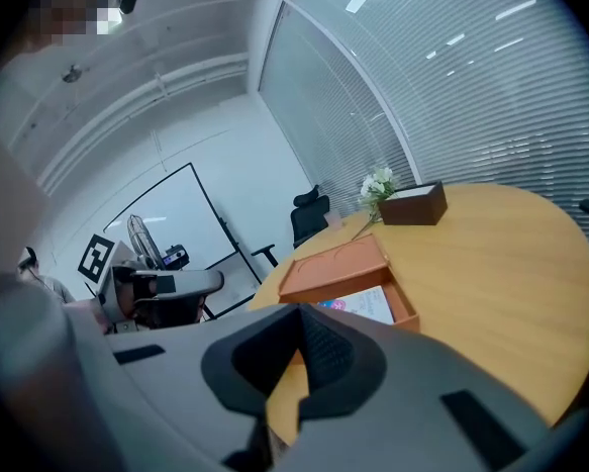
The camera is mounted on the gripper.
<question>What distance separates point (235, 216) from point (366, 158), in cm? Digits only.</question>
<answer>132.1</answer>
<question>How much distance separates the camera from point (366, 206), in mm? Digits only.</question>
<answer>596</answer>
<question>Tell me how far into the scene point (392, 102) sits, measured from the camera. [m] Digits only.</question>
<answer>0.517</answer>
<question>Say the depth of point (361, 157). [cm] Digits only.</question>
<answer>89.1</answer>
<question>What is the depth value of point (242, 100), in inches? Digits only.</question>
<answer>58.9</answer>
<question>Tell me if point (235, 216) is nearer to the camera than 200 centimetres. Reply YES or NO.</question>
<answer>YES</answer>
